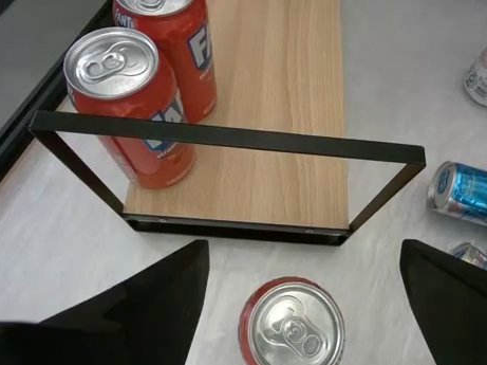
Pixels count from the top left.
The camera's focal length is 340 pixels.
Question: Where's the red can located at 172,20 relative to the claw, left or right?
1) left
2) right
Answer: 1

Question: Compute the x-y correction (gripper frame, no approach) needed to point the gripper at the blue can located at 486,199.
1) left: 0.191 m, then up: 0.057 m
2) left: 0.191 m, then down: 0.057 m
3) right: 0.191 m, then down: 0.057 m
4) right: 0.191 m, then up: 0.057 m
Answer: 3

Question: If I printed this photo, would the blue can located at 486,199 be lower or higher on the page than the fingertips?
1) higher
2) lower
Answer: 1

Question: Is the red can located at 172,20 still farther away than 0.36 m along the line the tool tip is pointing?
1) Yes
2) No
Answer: 2

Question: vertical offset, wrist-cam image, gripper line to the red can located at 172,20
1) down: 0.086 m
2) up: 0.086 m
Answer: 2

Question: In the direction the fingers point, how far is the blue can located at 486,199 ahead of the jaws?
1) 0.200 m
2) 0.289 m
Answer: 1

